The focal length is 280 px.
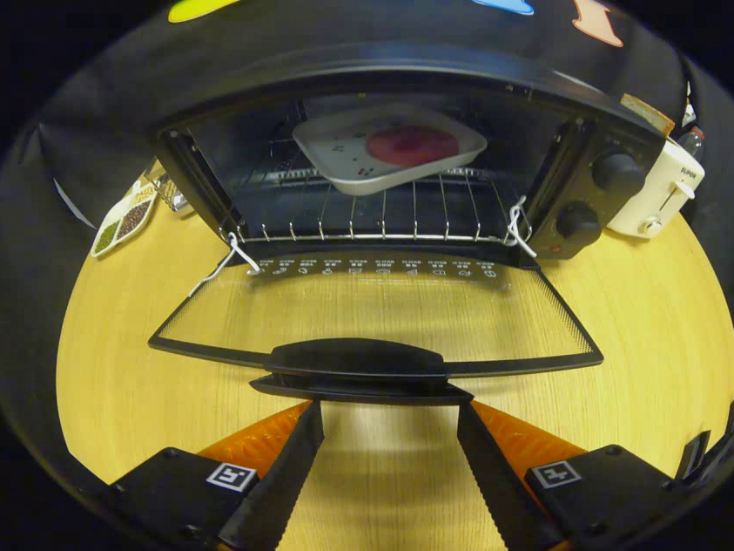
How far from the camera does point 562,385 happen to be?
168 mm

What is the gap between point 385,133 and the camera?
0.241 m

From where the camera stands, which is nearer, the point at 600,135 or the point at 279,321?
the point at 600,135

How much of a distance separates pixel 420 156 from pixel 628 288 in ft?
0.910

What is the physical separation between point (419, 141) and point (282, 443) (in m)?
0.279

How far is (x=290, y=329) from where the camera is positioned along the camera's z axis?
215mm

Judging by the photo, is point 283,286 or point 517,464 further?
point 283,286

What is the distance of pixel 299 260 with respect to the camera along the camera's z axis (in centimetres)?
24.5

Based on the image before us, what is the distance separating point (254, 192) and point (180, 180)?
0.087m

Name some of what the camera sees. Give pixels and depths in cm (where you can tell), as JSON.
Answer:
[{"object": "wire rack", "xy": [369, 216]}, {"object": "light wooden table", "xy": [656, 338]}, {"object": "black toaster oven", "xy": [578, 159], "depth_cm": 12.7}, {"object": "white toaster", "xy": [656, 194]}, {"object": "white plate", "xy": [352, 151], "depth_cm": 23.1}]

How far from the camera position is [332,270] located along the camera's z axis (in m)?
0.239

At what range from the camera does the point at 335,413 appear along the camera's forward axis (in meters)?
0.185

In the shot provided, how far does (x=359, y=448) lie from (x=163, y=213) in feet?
1.427

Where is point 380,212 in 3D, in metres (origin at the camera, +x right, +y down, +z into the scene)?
(0.011, -0.061, 0.232)

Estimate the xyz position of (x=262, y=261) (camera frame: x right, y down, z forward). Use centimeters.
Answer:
(-9.6, -1.6, 24.6)

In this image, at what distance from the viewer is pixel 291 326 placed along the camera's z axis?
0.217 metres

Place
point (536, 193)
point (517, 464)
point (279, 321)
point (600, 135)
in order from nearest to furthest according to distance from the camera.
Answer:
point (517, 464)
point (600, 135)
point (536, 193)
point (279, 321)

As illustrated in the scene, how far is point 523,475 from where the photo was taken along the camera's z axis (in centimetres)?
5.9
